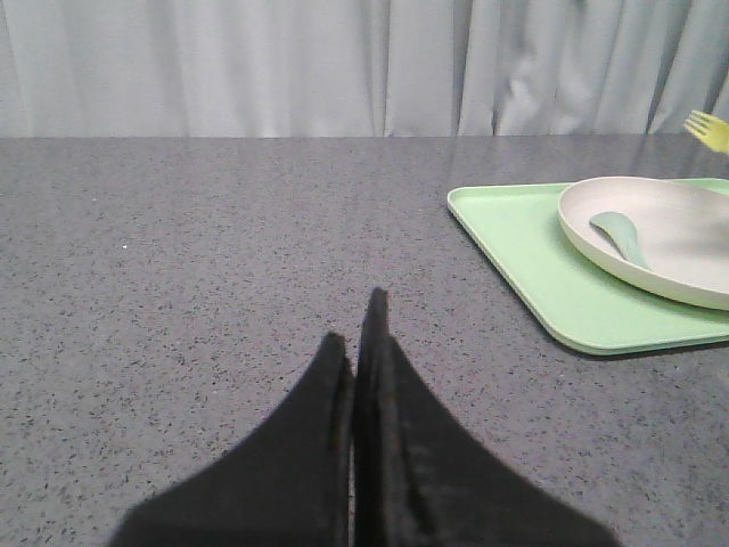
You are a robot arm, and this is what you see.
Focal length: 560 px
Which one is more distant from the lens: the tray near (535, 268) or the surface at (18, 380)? The tray near (535, 268) is farther.
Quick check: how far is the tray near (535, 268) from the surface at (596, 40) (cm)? Roughly 45.4cm in a straight line.
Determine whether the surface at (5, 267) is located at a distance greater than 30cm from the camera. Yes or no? Yes
